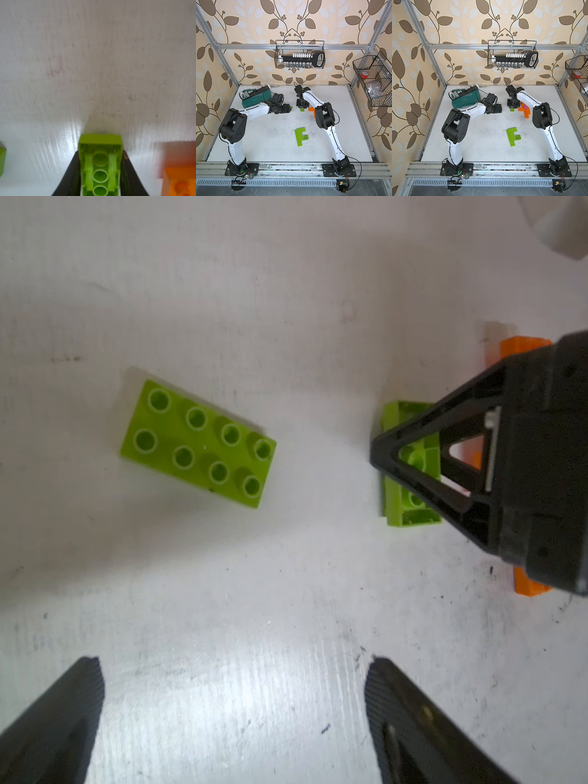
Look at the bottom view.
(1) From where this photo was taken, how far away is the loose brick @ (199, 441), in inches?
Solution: 5.3
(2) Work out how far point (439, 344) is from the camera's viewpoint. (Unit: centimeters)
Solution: 22.3
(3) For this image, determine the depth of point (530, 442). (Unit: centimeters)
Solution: 12.0
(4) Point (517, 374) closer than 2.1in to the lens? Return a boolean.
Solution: False
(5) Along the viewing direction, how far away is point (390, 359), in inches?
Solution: 7.9
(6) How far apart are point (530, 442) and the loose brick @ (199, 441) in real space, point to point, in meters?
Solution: 0.115
